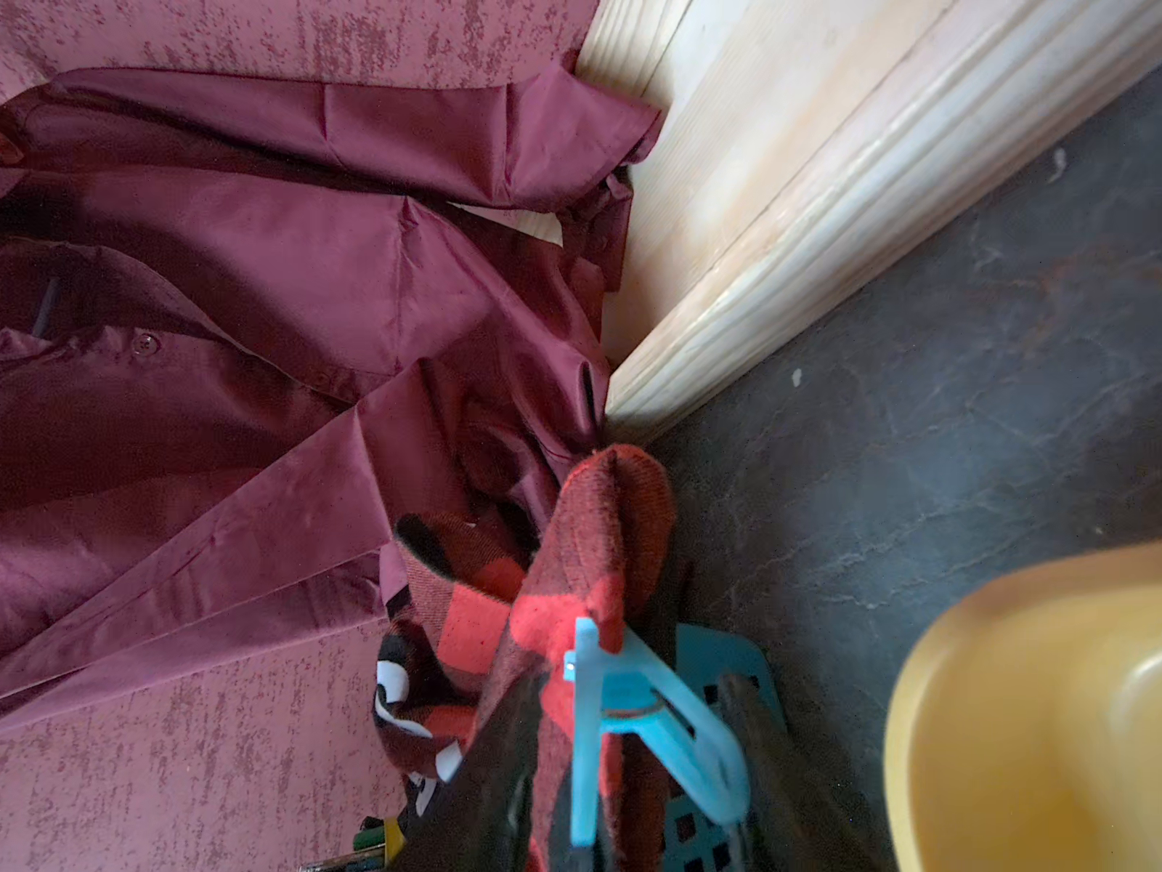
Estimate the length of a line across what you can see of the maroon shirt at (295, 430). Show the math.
True size ≈ 34.9 cm
Endpoints: (293, 83), (297, 640)
Size in pixels = √((297 − 293)² + (640 − 83)²) = 557 px
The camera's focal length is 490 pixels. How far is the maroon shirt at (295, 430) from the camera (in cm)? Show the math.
Depth = focal length × true size ÷ size in pixels = 490 × 34.9 ÷ 557 = 30.7 cm
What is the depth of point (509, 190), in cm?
33.5
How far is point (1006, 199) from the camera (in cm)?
15.1
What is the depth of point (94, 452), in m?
0.273
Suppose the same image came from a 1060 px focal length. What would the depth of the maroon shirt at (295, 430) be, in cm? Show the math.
Depth = focal length × true size ÷ size in pixels = 1060 × 34.9 ÷ 557 = 66.4 cm
